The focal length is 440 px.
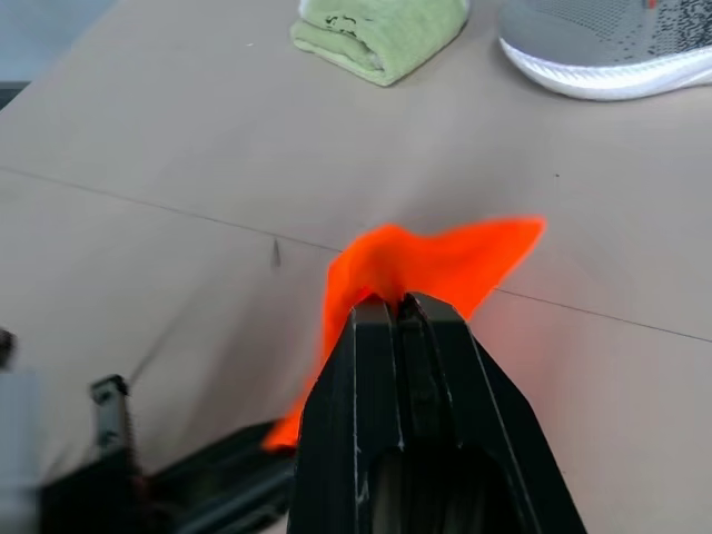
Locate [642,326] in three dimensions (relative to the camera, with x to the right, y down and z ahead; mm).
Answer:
(162, 32, 243)

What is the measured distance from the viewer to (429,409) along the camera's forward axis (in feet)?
0.204

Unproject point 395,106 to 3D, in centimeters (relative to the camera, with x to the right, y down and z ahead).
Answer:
(3.8, -14.6, 39.0)

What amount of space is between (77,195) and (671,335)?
1.620 ft

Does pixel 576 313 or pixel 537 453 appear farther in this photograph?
pixel 576 313

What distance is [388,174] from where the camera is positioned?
0.349 metres

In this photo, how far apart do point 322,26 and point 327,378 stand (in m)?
0.446

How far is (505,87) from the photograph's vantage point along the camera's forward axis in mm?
370

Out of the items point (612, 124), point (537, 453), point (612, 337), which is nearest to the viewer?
point (537, 453)

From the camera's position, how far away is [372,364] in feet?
0.213

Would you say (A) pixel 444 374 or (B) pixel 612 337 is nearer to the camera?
(A) pixel 444 374

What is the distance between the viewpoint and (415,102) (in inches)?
15.23

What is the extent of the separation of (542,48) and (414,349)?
34.3 centimetres

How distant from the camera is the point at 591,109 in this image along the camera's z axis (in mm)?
336

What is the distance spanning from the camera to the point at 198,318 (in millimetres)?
311

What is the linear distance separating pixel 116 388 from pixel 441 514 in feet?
0.488

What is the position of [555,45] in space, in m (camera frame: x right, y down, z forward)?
(0.153, -0.169, 0.326)

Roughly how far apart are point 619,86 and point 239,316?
323 mm

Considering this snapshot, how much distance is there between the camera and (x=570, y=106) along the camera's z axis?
342mm

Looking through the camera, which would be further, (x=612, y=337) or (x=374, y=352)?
(x=612, y=337)

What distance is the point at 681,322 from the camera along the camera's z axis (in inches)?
9.40

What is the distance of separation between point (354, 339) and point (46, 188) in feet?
1.637

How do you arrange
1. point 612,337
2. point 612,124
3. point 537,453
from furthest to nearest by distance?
point 612,124 → point 612,337 → point 537,453
